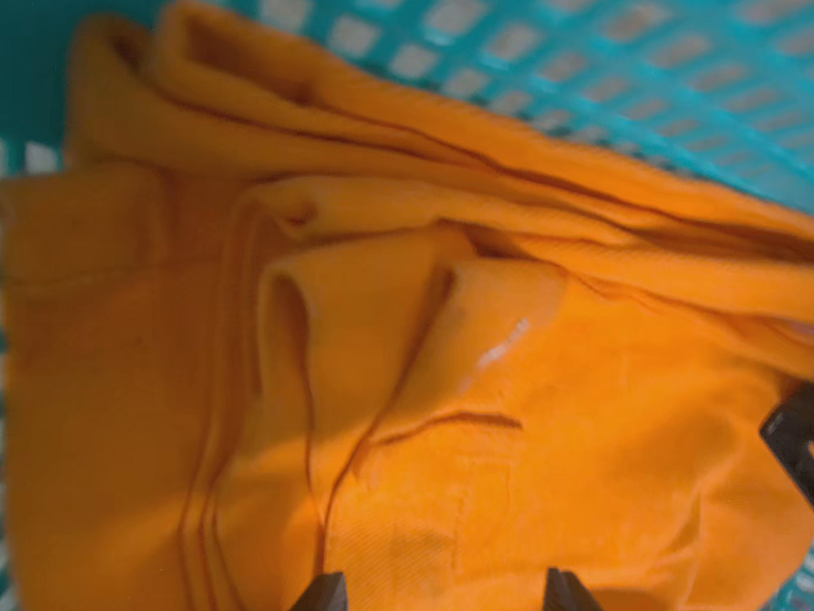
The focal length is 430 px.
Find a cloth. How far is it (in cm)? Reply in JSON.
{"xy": [398, 344], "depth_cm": 11.2}
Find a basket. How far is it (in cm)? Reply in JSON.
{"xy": [778, 63], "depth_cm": 7.2}
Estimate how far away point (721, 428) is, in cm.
17.5
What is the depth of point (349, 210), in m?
0.10
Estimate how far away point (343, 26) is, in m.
0.08
